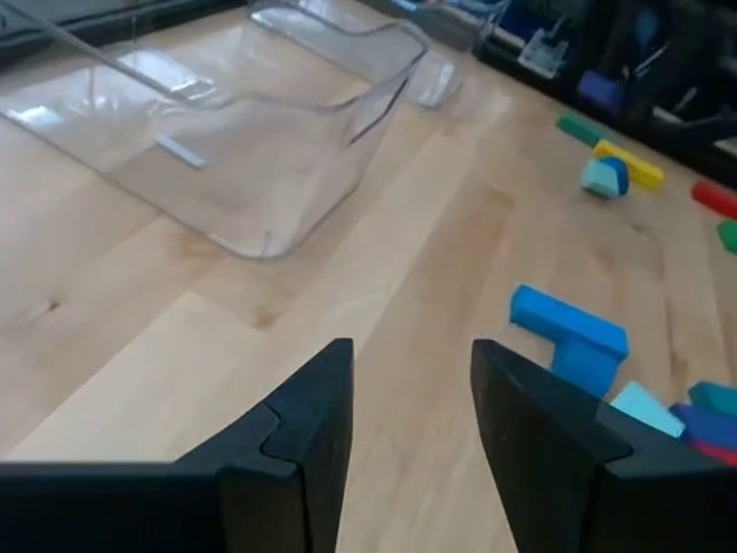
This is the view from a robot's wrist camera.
**Find the depth of the blue block at (x=541, y=314). (Unit: centimeters) Digits only.**
31

**On which side, left or right, of the fingers is the teal block at (x=725, y=400)?**
right

**How far should the hand move laterally to line up with the blue block at (x=541, y=314)? (Unit: centimeters) Digits only. Positive means right.**
+10

**Would the teal block at (x=725, y=400) remain out ahead of the end effector after it moves 37 centimetres forward?**
no

